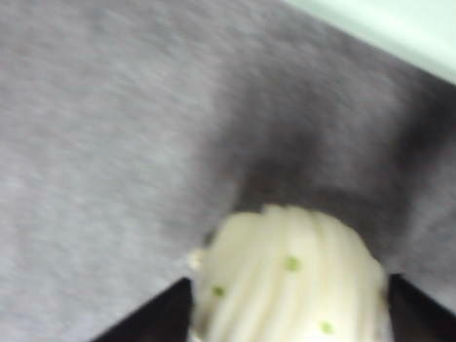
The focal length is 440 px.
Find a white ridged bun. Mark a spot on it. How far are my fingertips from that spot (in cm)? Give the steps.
Where the fingertips would meet: pixel (291, 291), depth ≈ 12.3 cm
White ridged bun: pixel (289, 322), depth ≈ 9.7 cm
Forward = object depth - fingertip depth = 9.7 - 12.3 = -2.6 cm
Right of the fingertips ≈ -0.1 cm
Down from the fingertips ≈ 0.0 cm
Total distance = √(forward² + right² + down²) = √((-2.6)² + (-0.1)² + 0.0²) = 2.6 cm
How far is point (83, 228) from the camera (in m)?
0.135
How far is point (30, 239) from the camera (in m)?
0.138
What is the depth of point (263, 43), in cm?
11.2
